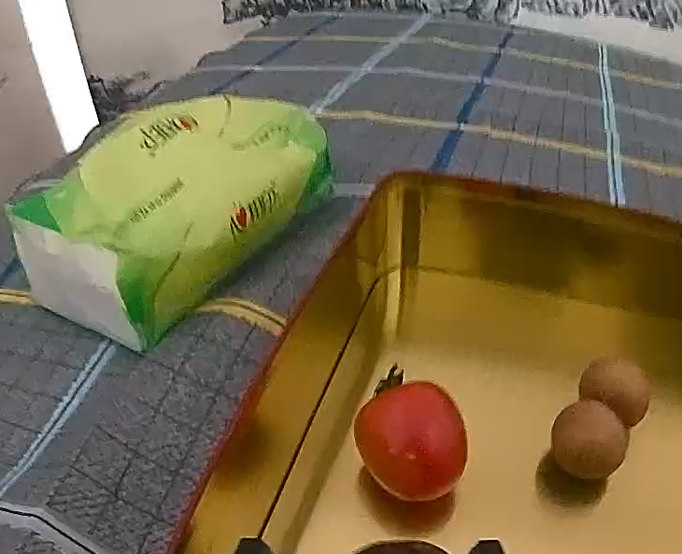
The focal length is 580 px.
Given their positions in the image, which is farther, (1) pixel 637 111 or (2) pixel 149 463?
(1) pixel 637 111

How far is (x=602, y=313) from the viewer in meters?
0.223

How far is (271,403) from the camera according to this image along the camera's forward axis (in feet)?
0.484

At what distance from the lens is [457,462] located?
0.152 metres

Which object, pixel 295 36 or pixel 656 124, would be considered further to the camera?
pixel 295 36

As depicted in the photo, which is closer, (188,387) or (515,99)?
(188,387)

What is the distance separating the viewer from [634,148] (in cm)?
35.5

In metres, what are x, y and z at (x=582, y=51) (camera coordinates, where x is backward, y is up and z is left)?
(-0.549, 0.255, -0.249)

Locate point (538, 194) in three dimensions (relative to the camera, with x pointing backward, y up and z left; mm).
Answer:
(-207, 33, -73)

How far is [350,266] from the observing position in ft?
0.635

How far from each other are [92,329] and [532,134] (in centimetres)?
29.2

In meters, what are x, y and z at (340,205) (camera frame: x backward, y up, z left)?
(-0.289, 0.036, 0.000)

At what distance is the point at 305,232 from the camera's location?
26.7 cm

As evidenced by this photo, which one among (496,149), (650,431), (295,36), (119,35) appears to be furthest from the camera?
(119,35)

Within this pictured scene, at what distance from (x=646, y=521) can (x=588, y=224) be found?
11.1cm

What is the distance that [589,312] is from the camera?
223 mm

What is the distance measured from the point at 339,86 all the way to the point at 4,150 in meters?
0.725

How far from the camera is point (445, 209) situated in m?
0.224

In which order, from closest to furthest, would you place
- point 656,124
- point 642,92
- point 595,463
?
point 595,463
point 656,124
point 642,92

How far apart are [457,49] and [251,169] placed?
36.7 cm

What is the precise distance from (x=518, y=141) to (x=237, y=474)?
11.73 inches

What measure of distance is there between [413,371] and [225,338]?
0.233ft

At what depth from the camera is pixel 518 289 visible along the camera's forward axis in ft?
0.773
